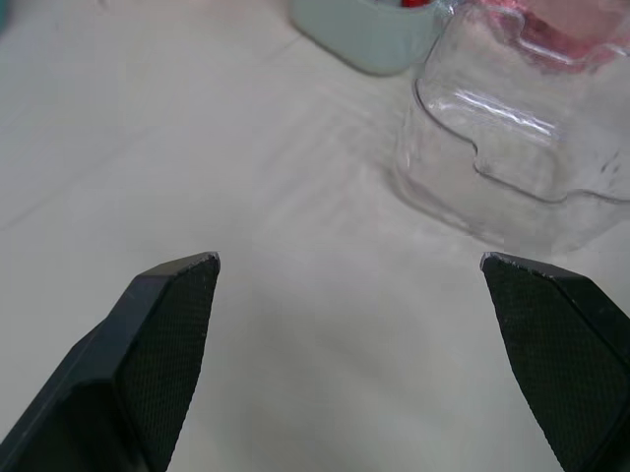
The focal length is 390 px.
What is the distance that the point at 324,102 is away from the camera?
1.030 ft

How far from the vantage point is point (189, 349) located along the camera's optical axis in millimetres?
79

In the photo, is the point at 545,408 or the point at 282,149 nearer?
the point at 545,408

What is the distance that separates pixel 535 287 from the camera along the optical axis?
0.080m

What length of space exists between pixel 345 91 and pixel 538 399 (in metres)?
0.290

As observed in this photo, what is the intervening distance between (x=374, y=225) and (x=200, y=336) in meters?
0.185

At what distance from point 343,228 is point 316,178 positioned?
0.144 feet

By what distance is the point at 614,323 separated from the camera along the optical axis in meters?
0.064

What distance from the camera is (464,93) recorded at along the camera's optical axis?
33.8 centimetres

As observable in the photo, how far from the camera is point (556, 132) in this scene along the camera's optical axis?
0.328 metres

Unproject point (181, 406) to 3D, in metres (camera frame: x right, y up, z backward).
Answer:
(-0.026, -0.033, -0.074)

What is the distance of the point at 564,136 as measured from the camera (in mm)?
326

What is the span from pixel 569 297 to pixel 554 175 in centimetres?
27.5

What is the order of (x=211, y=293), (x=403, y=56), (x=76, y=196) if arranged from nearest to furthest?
1. (x=211, y=293)
2. (x=76, y=196)
3. (x=403, y=56)

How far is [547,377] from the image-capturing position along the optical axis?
0.244ft

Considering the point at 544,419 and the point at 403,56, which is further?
the point at 403,56

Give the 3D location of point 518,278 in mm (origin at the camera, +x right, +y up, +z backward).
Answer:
(45, -10, -86)

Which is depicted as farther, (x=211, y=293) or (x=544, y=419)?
(x=211, y=293)

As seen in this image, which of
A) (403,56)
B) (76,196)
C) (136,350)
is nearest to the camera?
(136,350)

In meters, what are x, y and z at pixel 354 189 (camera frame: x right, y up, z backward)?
(0.026, 0.032, -0.271)

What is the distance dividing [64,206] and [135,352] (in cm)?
22.4

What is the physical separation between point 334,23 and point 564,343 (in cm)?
32.4

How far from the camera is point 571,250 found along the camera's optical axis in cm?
26.5
